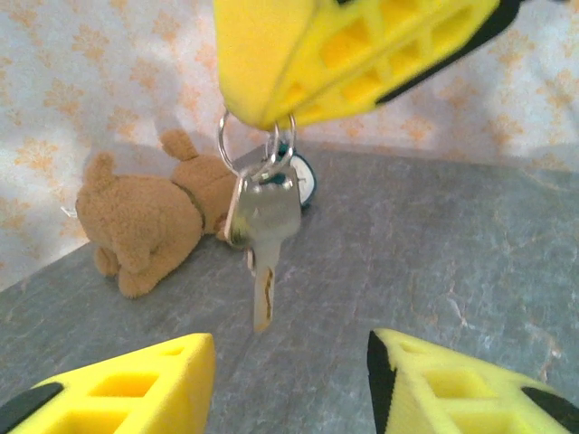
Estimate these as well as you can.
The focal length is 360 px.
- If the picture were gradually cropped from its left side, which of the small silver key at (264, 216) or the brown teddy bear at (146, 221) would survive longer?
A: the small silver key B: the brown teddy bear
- A
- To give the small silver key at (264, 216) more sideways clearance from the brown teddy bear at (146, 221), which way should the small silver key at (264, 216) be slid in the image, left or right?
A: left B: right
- B
